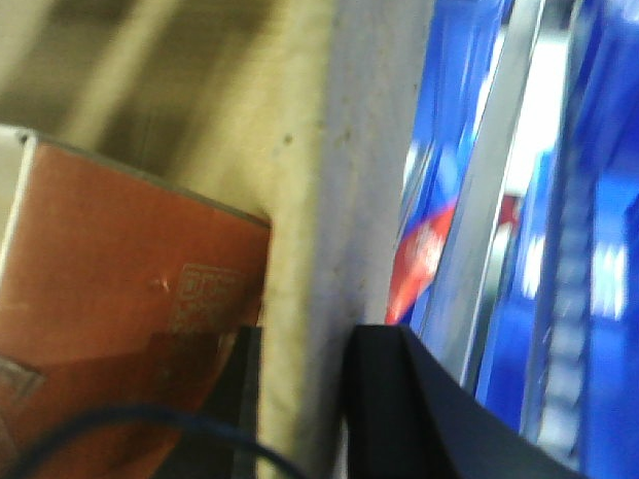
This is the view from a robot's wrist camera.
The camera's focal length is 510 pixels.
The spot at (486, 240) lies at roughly 42.2 cm from the camera.
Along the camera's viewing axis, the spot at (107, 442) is 14.9 cm out.
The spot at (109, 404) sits 14.3 cm from the camera.
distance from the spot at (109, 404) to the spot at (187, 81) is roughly 19.9 cm
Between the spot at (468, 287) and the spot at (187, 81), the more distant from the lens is the spot at (468, 287).
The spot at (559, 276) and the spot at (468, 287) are 11.2 cm apart.
